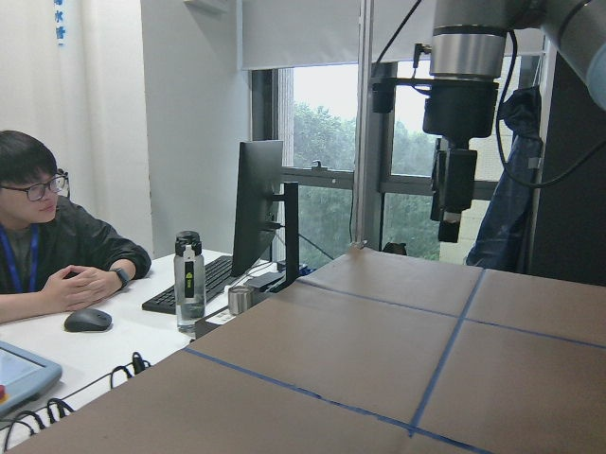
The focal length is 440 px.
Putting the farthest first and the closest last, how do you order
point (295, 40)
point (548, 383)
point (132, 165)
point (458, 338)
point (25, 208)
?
point (295, 40) > point (132, 165) > point (25, 208) > point (458, 338) > point (548, 383)

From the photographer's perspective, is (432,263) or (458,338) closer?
(458,338)

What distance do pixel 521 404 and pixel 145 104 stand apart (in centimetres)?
216.2

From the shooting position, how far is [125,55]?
223.2 centimetres

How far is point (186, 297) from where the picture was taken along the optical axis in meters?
1.019

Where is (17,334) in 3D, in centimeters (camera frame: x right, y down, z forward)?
(-65.8, 24.2, 101.0)

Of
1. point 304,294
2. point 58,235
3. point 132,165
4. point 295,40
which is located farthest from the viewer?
point 295,40

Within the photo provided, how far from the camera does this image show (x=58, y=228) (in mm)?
1340

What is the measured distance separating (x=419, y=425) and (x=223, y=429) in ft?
0.834

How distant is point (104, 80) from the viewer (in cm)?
230.6

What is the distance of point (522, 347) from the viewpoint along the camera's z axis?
80.0 centimetres

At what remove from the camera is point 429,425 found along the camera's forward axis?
578 millimetres

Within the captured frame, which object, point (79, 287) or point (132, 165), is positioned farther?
point (132, 165)

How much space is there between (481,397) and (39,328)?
0.978 metres

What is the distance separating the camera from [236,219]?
1006mm

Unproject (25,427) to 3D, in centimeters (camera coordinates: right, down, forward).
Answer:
(-42.3, 30.2, 66.5)

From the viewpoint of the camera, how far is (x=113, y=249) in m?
1.435

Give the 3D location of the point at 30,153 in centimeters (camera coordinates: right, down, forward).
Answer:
(-73.3, -20.4, 118.1)

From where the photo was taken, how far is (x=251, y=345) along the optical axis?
77.6 cm

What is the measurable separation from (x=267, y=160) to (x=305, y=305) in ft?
1.416

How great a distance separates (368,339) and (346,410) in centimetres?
22.7

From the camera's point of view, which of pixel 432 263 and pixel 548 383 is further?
pixel 432 263

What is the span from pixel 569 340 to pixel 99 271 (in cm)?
114.2
